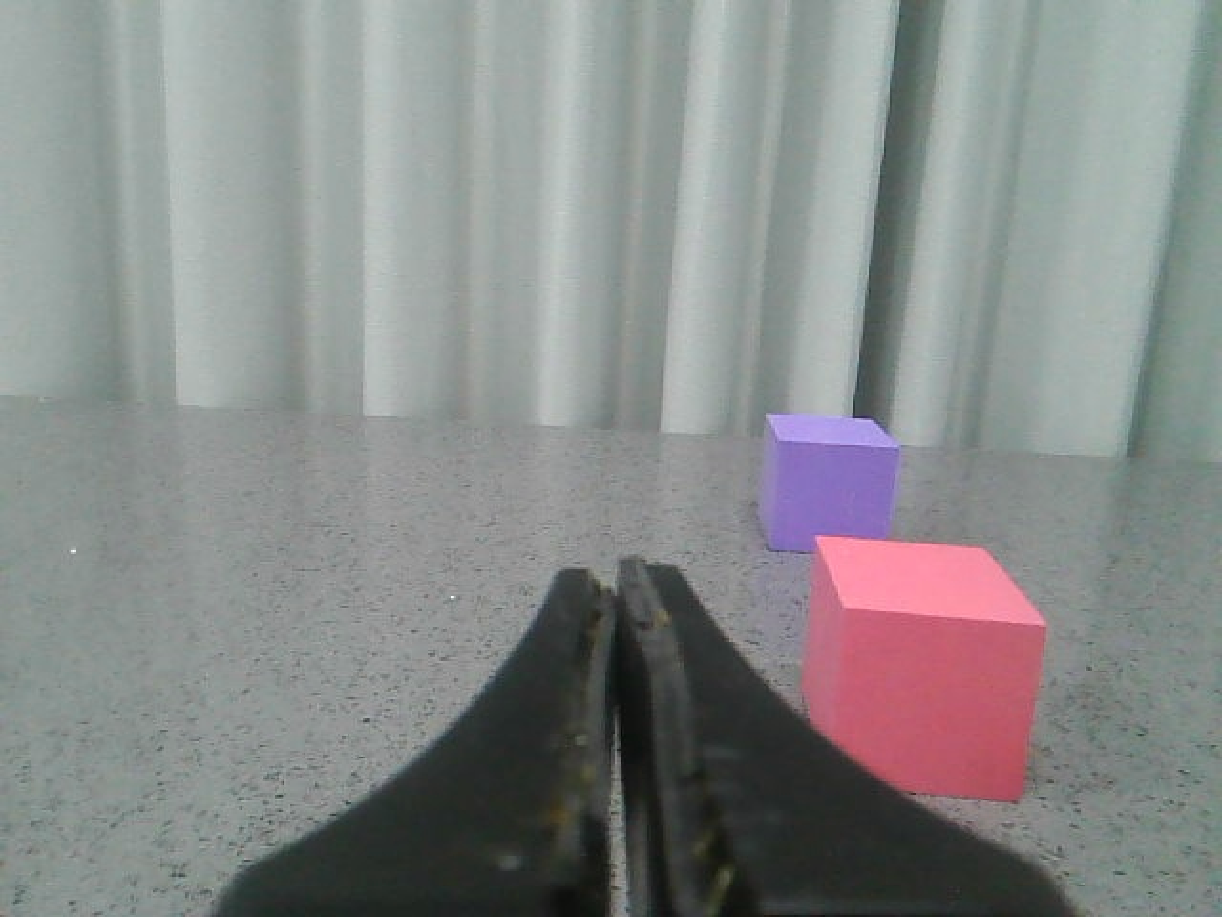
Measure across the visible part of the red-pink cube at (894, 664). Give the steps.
Real span ~ 7.7 cm
Edge pixels: (805, 656), (1040, 679)
Span in pixels = sqrt((1040 - 805)**2 + (679 - 656)**2) = 236 px
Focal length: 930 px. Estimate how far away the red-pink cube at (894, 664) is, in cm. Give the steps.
Depth = focal length * real span / span in pixels = 930 * 7.7 / 236 = 30.3 cm
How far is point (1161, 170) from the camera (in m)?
0.66
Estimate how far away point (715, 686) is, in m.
0.09
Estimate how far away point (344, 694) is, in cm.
33.7
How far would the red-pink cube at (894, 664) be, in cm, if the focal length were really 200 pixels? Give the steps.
Depth = focal length * real span / span in pixels = 200 * 7.7 / 236 = 6.5 cm
